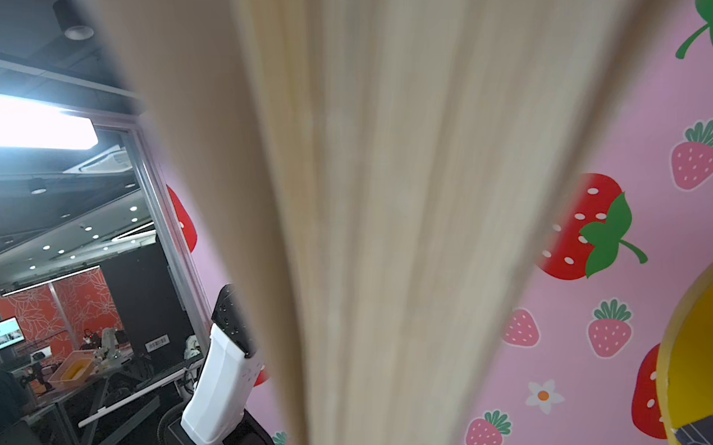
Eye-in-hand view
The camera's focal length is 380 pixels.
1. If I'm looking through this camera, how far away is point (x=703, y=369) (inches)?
About 9.2 inches.
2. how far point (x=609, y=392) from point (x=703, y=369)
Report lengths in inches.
Roughly 20.2 inches in a straight line.
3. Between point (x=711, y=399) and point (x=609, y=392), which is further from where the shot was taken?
Point (x=609, y=392) is further.
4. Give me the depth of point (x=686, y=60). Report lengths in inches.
About 22.7 inches from the camera.
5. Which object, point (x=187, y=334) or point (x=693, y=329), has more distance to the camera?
Point (x=187, y=334).
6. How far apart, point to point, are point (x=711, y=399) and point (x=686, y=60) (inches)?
My estimate is 21.3 inches.
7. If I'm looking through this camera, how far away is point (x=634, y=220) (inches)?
24.2 inches.
